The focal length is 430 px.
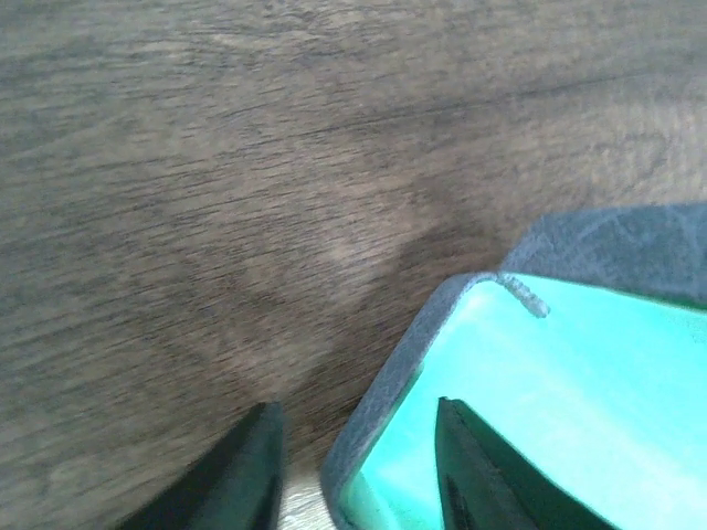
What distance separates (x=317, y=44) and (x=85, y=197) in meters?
0.064

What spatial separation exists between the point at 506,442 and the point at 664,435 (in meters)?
0.086

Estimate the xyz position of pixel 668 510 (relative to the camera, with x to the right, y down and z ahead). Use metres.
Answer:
(0.095, 0.074, 0.131)

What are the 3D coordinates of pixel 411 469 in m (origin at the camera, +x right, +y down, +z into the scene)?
(0.013, 0.051, 0.109)

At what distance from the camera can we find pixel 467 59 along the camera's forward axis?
118 millimetres

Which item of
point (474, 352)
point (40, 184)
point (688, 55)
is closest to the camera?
point (40, 184)

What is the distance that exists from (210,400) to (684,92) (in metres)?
0.171

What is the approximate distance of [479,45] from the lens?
4.67 inches

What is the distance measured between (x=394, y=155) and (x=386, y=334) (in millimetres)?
46

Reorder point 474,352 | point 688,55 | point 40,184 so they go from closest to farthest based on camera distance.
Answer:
point 40,184 → point 474,352 → point 688,55

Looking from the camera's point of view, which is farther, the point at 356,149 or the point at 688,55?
the point at 688,55

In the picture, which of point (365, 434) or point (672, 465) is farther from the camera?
point (672, 465)

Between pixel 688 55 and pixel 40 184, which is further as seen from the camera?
pixel 688 55

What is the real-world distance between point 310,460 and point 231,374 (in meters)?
0.029

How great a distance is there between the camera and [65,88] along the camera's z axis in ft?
0.296

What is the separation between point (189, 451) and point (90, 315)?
0.037 metres

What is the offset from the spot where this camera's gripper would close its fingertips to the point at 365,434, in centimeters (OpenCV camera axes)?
(0.1, 0.3, 0.4)

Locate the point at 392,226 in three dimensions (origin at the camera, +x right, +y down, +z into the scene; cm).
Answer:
(0.9, -1.1, 11.1)

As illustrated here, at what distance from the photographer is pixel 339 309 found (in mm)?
107

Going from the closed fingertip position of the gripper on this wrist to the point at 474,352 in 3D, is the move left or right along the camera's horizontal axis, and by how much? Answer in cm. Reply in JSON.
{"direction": "right", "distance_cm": 2.9}

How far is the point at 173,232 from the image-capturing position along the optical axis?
96 mm

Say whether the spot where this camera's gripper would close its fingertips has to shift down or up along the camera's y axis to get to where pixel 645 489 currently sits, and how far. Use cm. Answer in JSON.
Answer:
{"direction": "down", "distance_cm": 3.1}

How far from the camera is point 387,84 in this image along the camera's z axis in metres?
0.111

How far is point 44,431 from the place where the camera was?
0.291ft

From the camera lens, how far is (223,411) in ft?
0.324

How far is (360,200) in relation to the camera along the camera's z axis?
109 millimetres

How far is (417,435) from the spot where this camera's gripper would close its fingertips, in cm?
2.0
